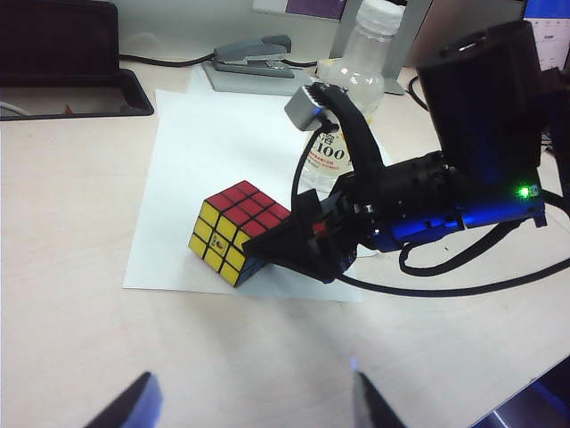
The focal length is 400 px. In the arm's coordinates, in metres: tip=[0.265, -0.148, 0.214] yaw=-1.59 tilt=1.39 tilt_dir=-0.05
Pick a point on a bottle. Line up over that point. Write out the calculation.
Bottle: at (357, 71)
Spot straight below the gripper: below the picture
Offset right in the picture ≈ 0.078 m
Offset up in the picture ≈ 0.352 m
Picture right, in the arm's axes = (cos(yaw), sin(yaw)) = (cos(-1.59), sin(-1.59)) = (-0.019, -1.000)
Picture up, in the arm's axes = (-sin(yaw), cos(yaw)) = (1.000, -0.019)
Move = offset right * picture right + offset up * picture up = 0.078 * (-0.019, -1.000) + 0.352 * (1.000, -0.019) = (0.351, -0.085) m
New position = tip + move = (0.265, -0.148) + (0.351, -0.085) = (0.616, -0.233) m
Distance to move = sqrt(0.351^2 + (-0.085)^2) = 0.361 m
Lined up already (within 0.02 m)? 0.361 >= 0.02, so no
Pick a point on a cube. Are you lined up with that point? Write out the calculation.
Cube: at (238, 213)
Spot straight below the gripper: below the picture
Offset right in the picture ≈ -0.012 m
Offset up in the picture ≈ 0.207 m
Picture right, in the arm's axes = (cos(yaw), sin(yaw)) = (cos(-1.59), sin(-1.59)) = (-0.019, -1.000)
Picture up, in the arm's axes = (-sin(yaw), cos(yaw)) = (1.000, -0.019)
Move = offset right * picture right + offset up * picture up = -0.012 * (-0.019, -1.000) + 0.207 * (1.000, -0.019) = (0.207, 0.008) m
New position = tip + move = (0.265, -0.148) + (0.207, 0.008) = (0.472, -0.140) m
Distance to move = sqrt(0.207^2 + 0.008^2) = 0.207 m
Lined up (within 0.02 m)? 0.207 >= 0.02, so no
